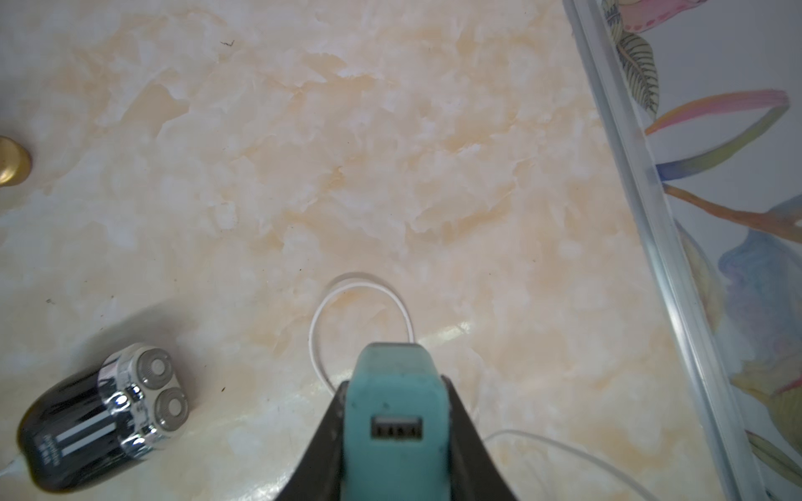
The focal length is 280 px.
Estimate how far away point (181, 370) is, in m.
0.175
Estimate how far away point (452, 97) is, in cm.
19.5
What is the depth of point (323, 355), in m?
0.181
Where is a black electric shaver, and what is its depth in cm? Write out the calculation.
Position in the image: (112, 413)
Endpoints: (78, 373), (126, 468)
Size in pixels = √((126 − 78)² + (468 − 373)²) = 106 px
Actual size ≈ 5.2 cm
Distance = focal length × actual size ÷ size in pixels = 280 × 5.2 ÷ 106 = 13.7 cm
